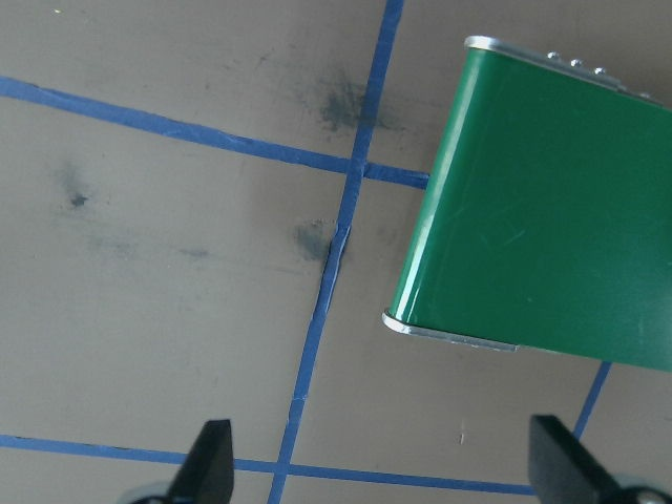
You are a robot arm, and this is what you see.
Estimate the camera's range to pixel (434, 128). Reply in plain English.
In camera coordinates, pixel (434, 128) has a depth of 0.322 metres.
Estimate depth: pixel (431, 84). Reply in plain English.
The distance from the camera to pixel (431, 84) comes out to 0.313 metres.
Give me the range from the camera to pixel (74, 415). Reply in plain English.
The camera is separated from pixel (74, 415) by 0.344 metres.
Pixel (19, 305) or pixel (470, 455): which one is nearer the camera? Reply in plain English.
Of pixel (19, 305) and pixel (470, 455), the lower depth value goes to pixel (19, 305).
